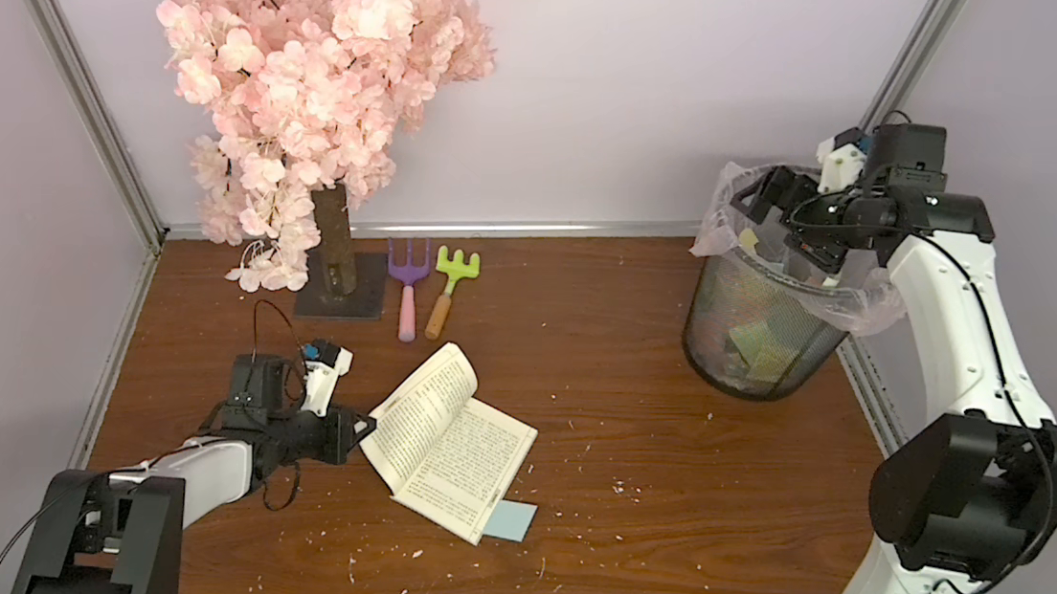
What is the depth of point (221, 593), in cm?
85.1
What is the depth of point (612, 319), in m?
1.110
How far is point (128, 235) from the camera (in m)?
1.238
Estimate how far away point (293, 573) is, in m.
0.865
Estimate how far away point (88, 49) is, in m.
1.011
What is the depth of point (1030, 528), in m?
0.486
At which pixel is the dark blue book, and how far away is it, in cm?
(445, 457), 94.9 cm
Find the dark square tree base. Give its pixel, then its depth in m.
(366, 299), 1.146 m
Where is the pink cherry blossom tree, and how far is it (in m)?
(303, 36), 0.688 m
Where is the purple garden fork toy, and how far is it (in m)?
(408, 275), 1.176 m
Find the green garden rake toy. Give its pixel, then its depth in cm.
(454, 268), 118.2 cm
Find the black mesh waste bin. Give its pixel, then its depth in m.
(752, 331), 0.940 m
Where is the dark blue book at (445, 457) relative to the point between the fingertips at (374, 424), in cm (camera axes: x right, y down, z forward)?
9.5, 5.0, 2.0
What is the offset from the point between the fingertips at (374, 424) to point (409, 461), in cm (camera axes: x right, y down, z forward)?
4.7, 4.5, -2.2
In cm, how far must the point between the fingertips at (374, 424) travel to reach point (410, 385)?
7.0
